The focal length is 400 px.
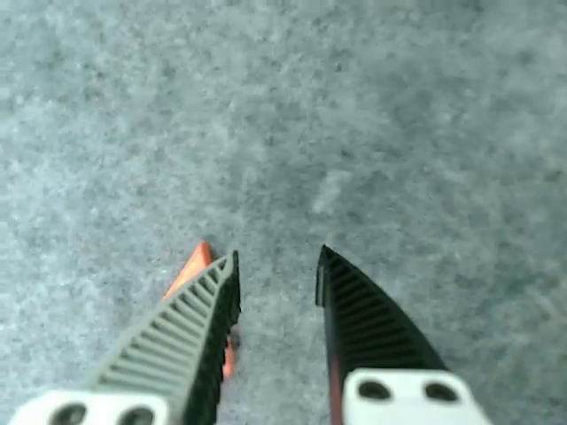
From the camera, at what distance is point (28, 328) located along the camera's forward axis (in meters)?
0.148

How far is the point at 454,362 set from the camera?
150 millimetres

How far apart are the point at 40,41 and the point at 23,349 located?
0.110 m

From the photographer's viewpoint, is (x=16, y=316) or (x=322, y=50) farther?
(x=16, y=316)

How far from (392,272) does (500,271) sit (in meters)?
0.038

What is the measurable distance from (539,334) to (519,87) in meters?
0.089

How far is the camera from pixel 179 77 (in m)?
0.129

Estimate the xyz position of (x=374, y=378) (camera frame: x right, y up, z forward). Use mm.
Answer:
(18, -32, 77)

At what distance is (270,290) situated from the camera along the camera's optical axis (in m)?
0.145

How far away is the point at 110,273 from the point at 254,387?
69mm

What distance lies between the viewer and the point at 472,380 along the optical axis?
0.152 m

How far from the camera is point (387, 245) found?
141 mm

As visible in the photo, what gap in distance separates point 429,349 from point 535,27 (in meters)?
0.108

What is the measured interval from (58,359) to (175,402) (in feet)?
0.333

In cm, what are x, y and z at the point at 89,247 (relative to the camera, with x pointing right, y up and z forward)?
(-6.8, -1.2, 14.2)

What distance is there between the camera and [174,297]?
0.104 metres

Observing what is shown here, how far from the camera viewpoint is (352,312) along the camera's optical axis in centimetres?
9.9

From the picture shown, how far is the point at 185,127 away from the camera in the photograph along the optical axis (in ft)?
0.435

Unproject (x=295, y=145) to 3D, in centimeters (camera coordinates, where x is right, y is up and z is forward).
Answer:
(0.5, 2.3, 13.4)
